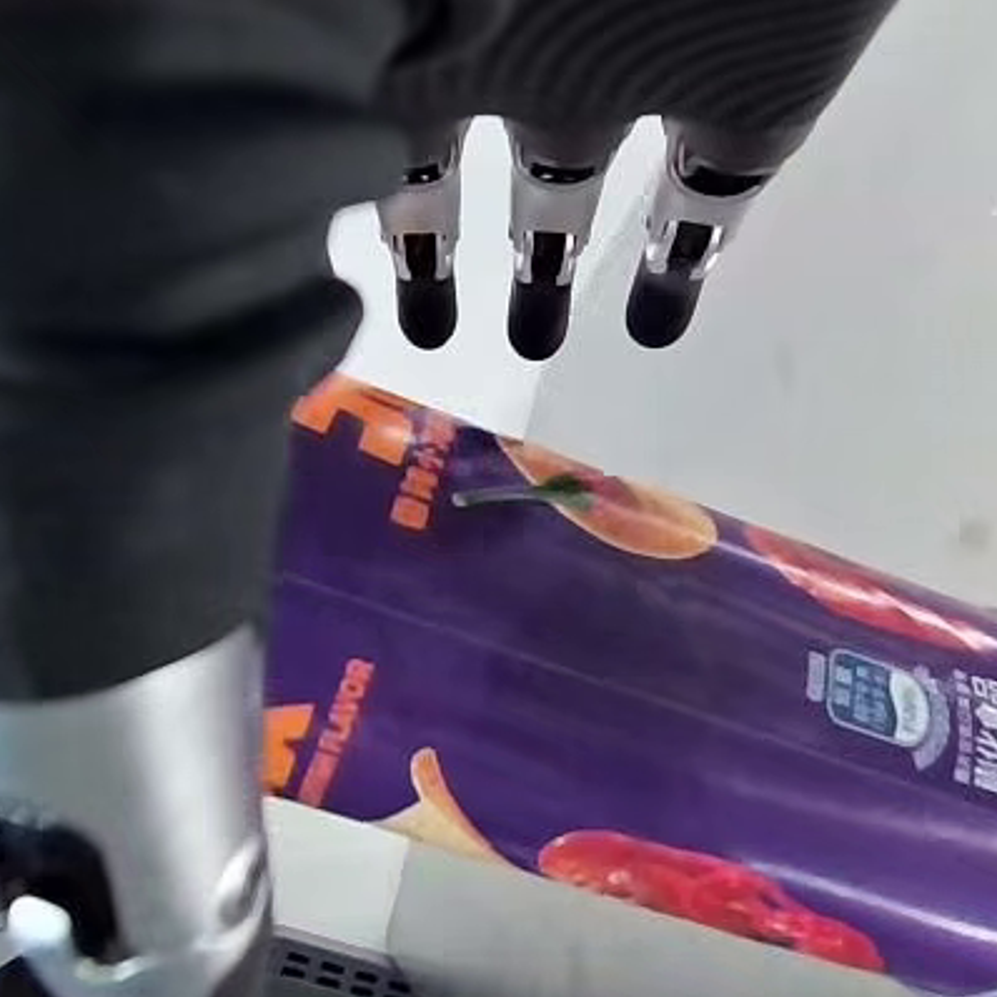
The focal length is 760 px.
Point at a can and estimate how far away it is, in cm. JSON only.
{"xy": [562, 672], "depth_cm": 9.8}
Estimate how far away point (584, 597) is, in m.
0.102
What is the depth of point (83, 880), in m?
0.067
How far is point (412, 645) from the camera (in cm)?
9.5
